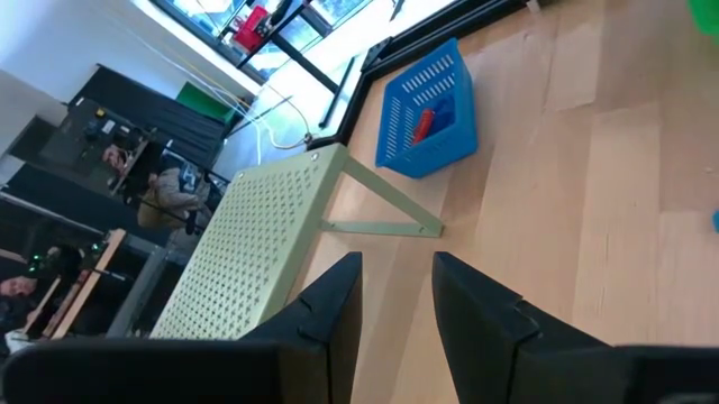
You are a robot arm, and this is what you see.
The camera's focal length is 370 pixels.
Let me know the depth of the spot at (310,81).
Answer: About 361.8 centimetres.
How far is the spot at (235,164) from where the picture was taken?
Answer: About 405.4 centimetres.
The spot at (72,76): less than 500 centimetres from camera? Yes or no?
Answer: Yes.
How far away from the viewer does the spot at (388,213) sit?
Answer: About 46.5 centimetres.
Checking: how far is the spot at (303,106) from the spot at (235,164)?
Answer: About 117.3 centimetres.
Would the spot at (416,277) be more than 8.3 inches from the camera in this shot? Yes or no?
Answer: Yes.
